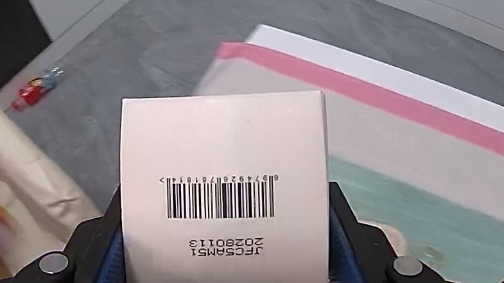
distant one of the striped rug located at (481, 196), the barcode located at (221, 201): The striped rug
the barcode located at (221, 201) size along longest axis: 0.025 m
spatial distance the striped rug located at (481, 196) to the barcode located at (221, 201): 0.390 m
